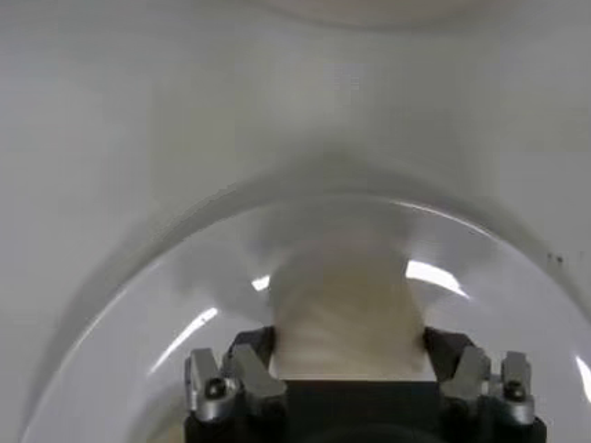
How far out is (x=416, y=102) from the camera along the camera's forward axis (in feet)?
0.867

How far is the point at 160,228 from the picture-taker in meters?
0.247

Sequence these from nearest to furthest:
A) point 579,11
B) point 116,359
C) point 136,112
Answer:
1. point 116,359
2. point 136,112
3. point 579,11

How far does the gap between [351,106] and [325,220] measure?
7.1cm

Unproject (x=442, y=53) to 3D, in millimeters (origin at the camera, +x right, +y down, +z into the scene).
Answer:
(88, -100, 269)

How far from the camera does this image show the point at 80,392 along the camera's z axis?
219 mm

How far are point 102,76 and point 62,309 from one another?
124mm

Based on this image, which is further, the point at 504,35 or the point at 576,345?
the point at 504,35

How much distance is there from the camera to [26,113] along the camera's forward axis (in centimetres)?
24.9

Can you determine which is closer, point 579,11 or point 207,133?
point 207,133

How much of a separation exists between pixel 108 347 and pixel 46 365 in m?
0.040

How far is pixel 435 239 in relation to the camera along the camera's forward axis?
0.784ft

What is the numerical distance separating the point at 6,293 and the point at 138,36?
150 mm

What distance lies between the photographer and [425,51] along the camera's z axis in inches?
10.57

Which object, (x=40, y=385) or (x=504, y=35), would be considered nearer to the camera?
(x=40, y=385)

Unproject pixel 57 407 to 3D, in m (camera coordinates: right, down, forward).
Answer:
(-0.109, 0.086, 0.215)

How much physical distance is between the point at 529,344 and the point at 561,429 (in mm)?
51

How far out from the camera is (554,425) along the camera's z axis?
239 millimetres

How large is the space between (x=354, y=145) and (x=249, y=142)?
59mm

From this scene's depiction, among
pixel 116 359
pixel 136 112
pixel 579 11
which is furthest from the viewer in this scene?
pixel 579 11

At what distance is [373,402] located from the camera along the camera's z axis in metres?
0.153

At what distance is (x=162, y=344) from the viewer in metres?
0.230

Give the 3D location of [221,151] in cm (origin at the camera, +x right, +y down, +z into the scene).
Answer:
(-4.0, -3.8, 25.3)
